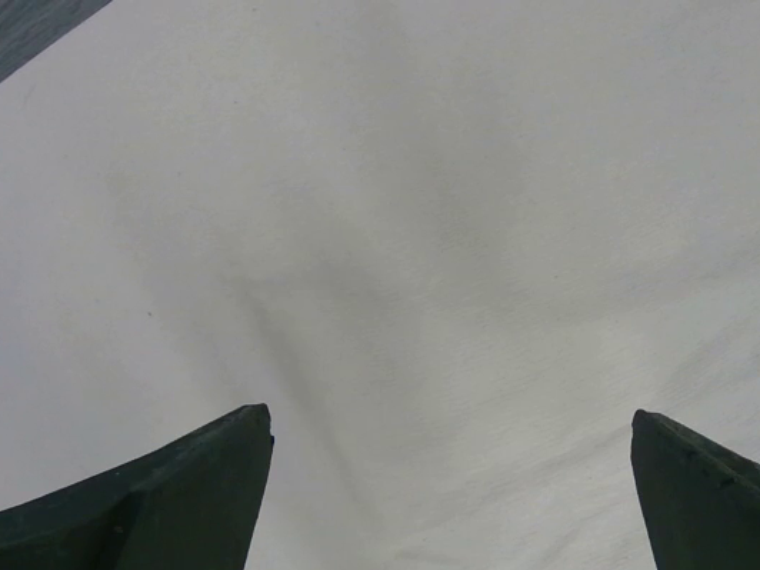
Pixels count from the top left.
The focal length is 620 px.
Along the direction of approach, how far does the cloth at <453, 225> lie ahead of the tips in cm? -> Along the gripper's pointing direction, the cloth at <453, 225> lies ahead of the fingertips by 14.7 cm.
